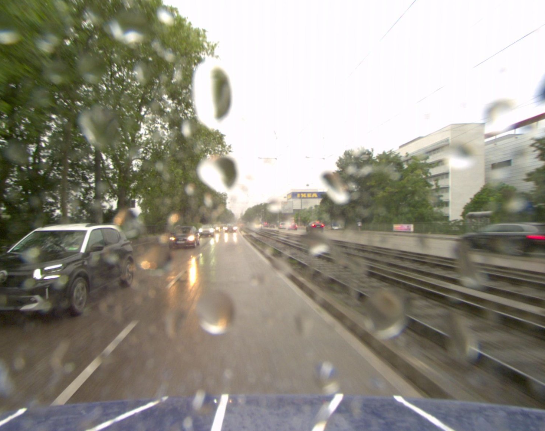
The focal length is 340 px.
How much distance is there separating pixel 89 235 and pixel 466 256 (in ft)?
56.1

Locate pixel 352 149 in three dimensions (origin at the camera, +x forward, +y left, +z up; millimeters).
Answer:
(72130, -15479, 13316)

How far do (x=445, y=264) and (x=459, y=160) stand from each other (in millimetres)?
82491

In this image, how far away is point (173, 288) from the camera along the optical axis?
28.1 feet

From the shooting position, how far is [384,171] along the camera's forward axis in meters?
59.3

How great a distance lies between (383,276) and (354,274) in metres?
0.94

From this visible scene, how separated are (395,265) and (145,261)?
34.9 ft

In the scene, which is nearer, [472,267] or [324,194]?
[472,267]

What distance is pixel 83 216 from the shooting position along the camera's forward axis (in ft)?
85.1

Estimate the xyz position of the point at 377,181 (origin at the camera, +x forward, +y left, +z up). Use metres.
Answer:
(60.10, -16.93, 5.64)

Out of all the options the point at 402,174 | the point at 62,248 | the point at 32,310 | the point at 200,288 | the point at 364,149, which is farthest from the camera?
the point at 364,149

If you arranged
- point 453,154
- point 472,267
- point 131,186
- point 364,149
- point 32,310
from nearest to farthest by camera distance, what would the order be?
1. point 32,310
2. point 472,267
3. point 131,186
4. point 364,149
5. point 453,154

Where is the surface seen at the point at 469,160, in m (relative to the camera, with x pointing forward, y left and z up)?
(86.40, -44.48, 12.45)

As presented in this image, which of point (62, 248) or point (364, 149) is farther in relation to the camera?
point (364, 149)

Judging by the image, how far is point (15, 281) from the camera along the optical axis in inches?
184

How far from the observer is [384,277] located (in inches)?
428

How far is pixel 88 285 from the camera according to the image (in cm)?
578

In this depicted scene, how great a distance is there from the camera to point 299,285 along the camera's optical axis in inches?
334

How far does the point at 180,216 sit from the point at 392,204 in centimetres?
3840

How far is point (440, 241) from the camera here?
101ft

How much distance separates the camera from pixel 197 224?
75.1 meters

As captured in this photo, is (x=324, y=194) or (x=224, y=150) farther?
(x=324, y=194)

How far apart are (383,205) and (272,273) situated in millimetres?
52438
